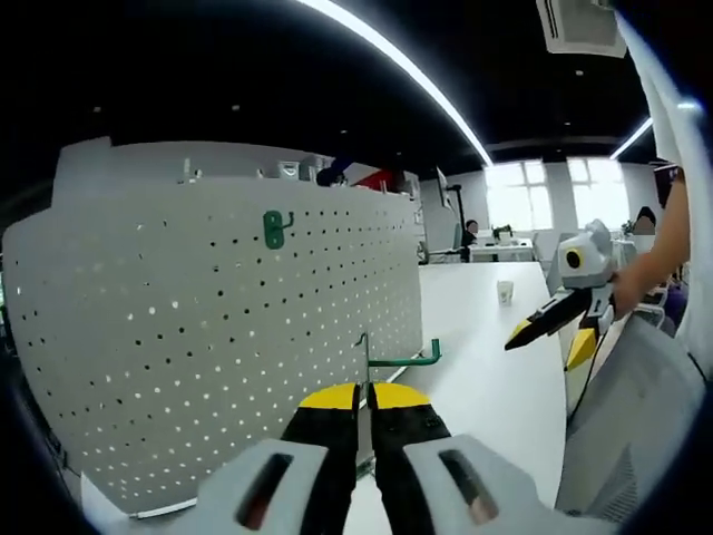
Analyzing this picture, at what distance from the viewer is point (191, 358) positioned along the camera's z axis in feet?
0.59

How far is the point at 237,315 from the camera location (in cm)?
22.6

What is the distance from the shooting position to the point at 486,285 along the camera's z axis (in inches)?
42.68

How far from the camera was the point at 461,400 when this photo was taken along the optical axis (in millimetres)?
345

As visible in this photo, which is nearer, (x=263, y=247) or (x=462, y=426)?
(x=263, y=247)

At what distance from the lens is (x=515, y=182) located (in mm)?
4464

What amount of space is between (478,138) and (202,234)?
4.44 meters

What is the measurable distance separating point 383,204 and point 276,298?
27.1 centimetres

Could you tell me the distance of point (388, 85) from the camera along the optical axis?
2.12 m

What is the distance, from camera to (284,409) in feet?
0.86

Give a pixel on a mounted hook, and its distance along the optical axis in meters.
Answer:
[274,230], 0.261 meters

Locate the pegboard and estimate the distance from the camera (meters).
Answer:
(212, 334), 0.203 meters

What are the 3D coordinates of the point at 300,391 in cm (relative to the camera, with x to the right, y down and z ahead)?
(-8.1, 16.1, 28.4)

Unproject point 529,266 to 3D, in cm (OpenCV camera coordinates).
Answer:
(121.2, -4.3, 136.8)

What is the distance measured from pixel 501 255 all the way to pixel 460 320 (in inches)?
131.91

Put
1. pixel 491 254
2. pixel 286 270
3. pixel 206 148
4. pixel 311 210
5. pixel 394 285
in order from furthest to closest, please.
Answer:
pixel 491 254
pixel 206 148
pixel 394 285
pixel 311 210
pixel 286 270

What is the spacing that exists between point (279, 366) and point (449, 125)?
14.005ft

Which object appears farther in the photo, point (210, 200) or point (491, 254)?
point (491, 254)

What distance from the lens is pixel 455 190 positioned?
2031 mm
